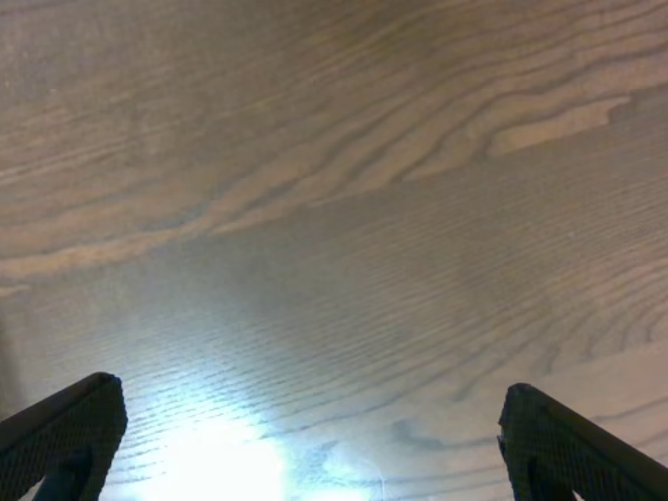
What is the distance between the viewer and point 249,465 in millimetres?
350

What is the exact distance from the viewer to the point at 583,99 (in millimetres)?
362

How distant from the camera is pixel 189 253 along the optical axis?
0.336 m

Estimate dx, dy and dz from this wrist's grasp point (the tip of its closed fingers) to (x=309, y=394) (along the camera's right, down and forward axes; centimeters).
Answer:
(-1.4, 7.8, 25.7)

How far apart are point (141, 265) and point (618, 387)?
393mm

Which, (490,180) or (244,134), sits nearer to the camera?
(244,134)

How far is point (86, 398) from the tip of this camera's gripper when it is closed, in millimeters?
43

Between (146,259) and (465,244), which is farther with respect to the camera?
(465,244)

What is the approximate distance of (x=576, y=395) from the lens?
0.376 meters

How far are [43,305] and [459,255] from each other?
12.59 inches

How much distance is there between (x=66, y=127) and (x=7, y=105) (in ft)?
0.147

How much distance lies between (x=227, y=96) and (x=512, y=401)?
0.994 ft

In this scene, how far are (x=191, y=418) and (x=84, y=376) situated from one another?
87mm

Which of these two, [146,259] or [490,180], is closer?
[146,259]

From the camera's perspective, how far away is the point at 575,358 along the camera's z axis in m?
0.374

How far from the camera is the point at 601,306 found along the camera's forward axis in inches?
14.70

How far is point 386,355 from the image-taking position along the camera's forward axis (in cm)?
35.7

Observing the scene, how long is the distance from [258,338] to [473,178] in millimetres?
208

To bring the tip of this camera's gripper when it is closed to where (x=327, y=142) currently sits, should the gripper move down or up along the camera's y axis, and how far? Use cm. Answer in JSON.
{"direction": "up", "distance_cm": 11.6}

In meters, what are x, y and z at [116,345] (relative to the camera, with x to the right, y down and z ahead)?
(-0.166, 0.073, 0.333)

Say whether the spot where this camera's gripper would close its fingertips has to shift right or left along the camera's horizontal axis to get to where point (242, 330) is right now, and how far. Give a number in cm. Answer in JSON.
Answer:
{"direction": "left", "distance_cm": 6.5}

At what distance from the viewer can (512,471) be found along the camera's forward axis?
3.65 inches

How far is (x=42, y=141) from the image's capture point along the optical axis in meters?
0.319

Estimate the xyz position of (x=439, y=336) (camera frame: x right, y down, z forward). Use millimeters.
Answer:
(82, 67, 360)

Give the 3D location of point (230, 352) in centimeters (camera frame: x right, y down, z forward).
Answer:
(-8.0, 7.9, 34.3)
